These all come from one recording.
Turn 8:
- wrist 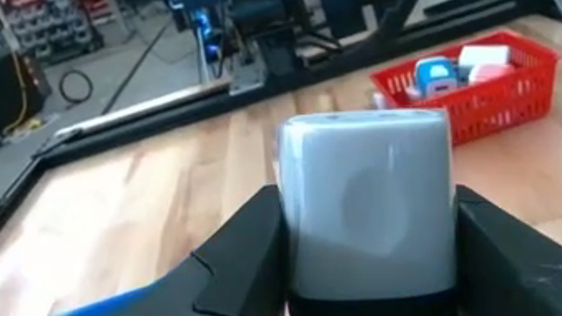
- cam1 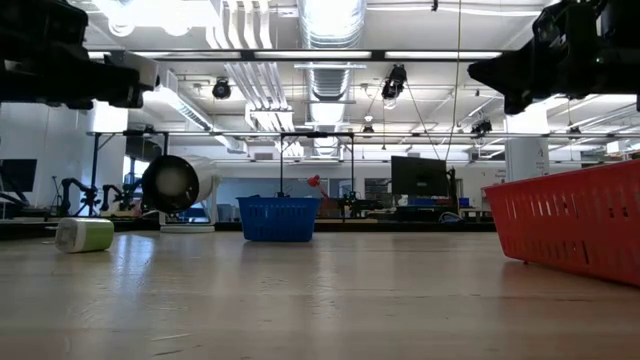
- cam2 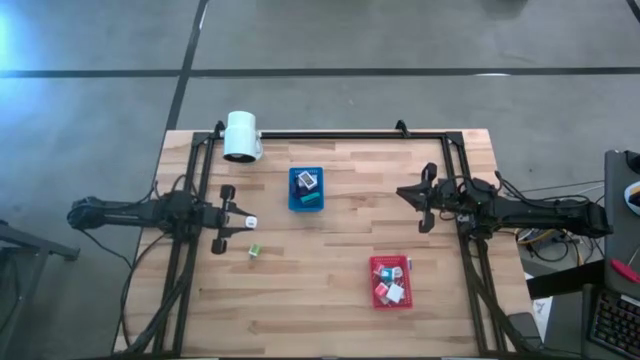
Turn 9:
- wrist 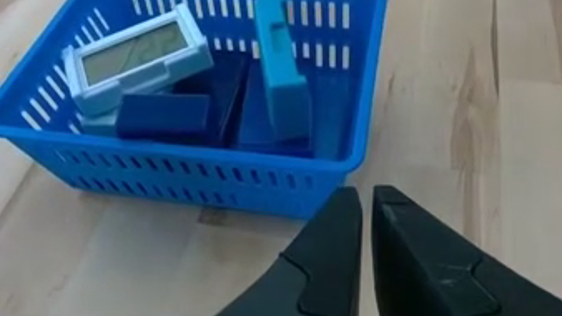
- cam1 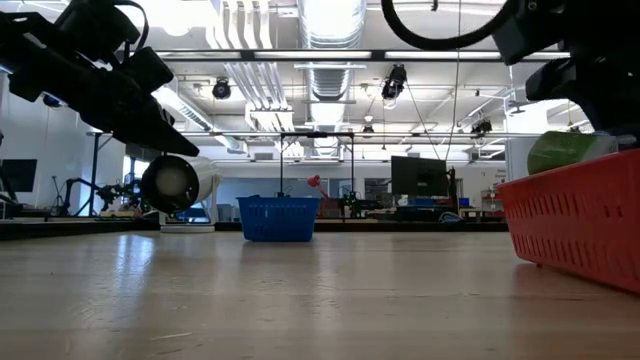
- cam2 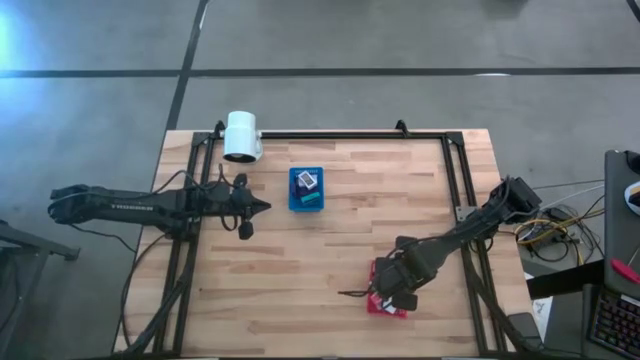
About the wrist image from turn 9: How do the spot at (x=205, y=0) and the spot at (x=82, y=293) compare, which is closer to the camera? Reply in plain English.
Closer: the spot at (x=82, y=293)
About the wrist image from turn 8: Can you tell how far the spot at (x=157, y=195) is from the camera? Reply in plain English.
It's 23.2 inches away.
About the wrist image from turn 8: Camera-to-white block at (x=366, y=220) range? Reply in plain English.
About 3.5 inches.
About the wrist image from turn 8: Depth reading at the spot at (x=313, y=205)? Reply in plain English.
Close to 3.6 inches.
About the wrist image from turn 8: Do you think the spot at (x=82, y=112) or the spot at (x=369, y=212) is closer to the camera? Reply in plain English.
The spot at (x=369, y=212), it seems.
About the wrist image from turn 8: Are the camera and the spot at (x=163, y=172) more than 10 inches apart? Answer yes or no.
Yes
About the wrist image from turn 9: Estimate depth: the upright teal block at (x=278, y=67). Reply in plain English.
Roughly 8.9 inches.
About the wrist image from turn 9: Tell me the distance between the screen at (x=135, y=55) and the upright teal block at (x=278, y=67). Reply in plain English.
I'd say 2.8 inches.
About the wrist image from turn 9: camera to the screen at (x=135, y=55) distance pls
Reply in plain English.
Maybe 9.9 inches.
